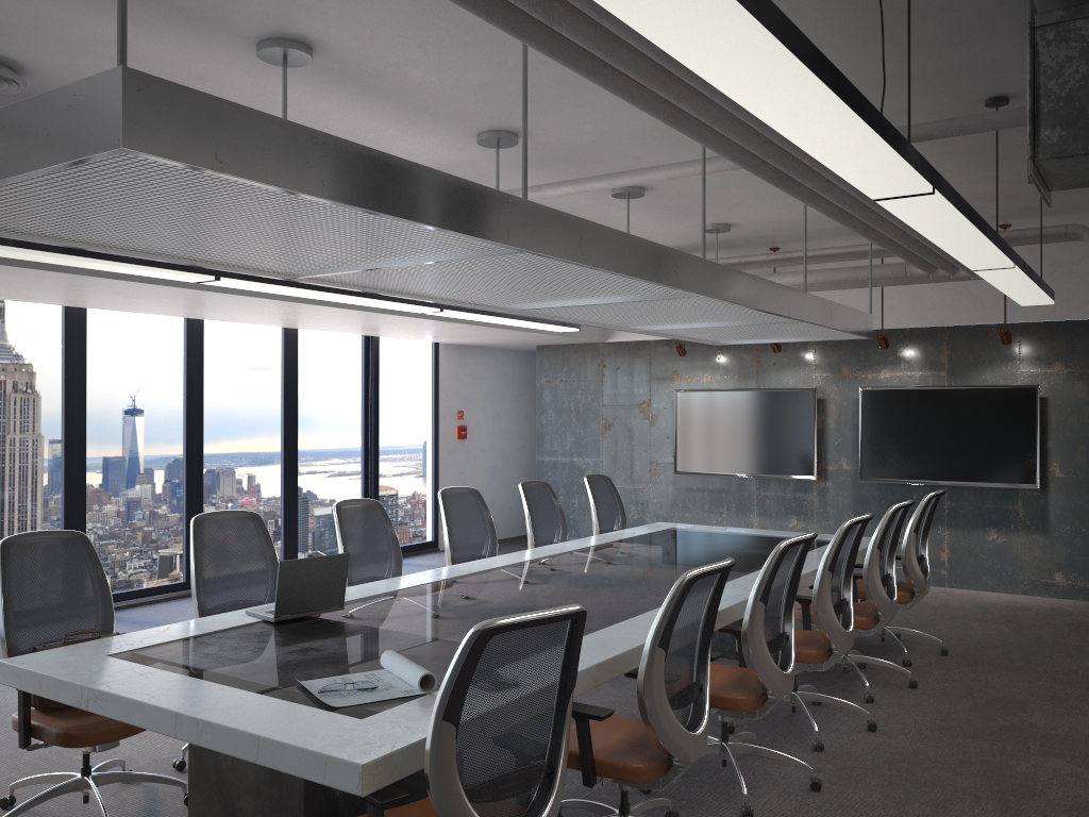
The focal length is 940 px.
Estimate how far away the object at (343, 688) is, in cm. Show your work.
Edges: (319, 689), (377, 684)
Actual size ≈ 19.3 cm
Size in pixels = √((377 - 319)² + (689 - 684)²) = 58 px
Distance = focal length × actual size / size in pixels = 940 × 19.3 / 58 = 312.8 cm
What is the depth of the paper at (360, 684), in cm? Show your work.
Edges: (305, 688), (426, 668)
Actual size ≈ 41.9 cm
Size in pixels = √((426 - 305)² + (688 - 668)²) = 123 px
Distance = focal length × actual size / size in pixels = 940 × 41.9 / 123 = 320.2 cm
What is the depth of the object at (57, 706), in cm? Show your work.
Edges: (87, 629), (33, 709)
Actual size ≈ 40.7 cm
Size in pixels = √((87 - 33)² + (709 - 629)²) = 97 px
Distance = focal length × actual size / size in pixels = 940 × 40.7 / 97 = 394.4 cm
